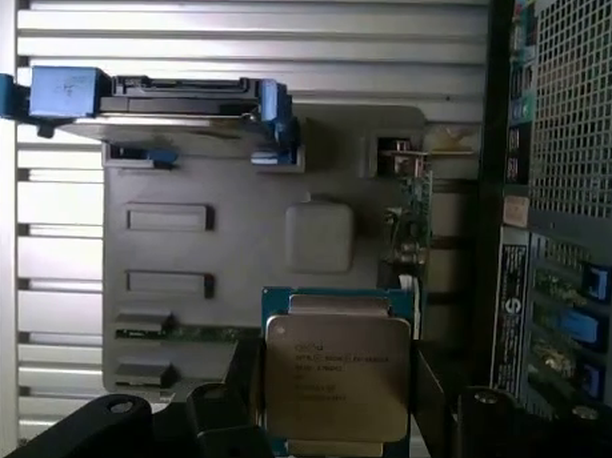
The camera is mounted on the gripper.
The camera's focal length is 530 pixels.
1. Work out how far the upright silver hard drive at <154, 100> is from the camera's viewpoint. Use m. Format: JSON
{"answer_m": 0.206}
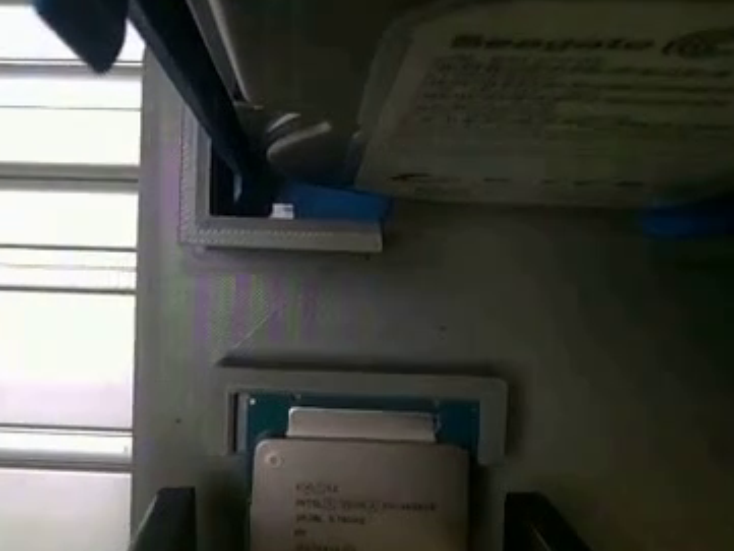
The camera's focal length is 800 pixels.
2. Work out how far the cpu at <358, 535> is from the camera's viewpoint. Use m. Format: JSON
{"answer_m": 0.155}
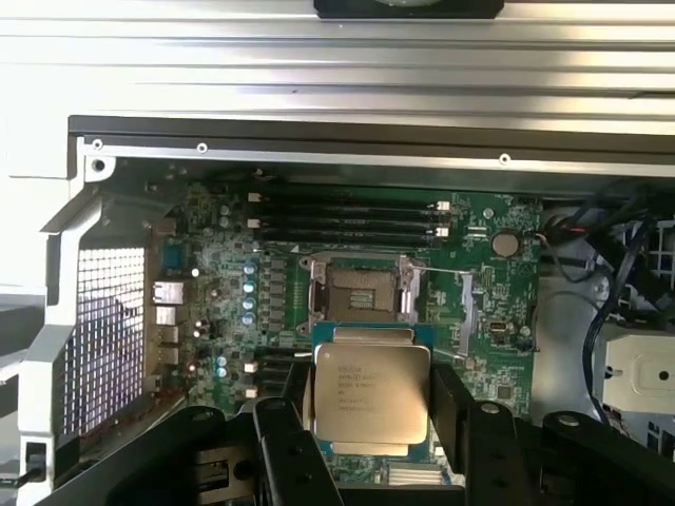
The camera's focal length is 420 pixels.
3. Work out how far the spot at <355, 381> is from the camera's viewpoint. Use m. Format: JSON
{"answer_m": 0.141}
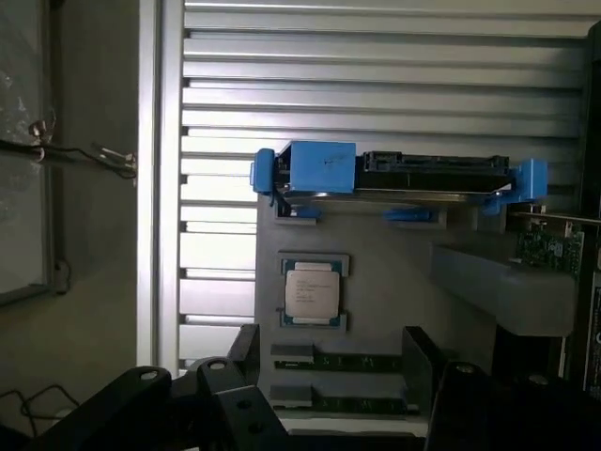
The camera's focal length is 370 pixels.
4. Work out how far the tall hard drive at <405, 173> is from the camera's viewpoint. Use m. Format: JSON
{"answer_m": 0.153}
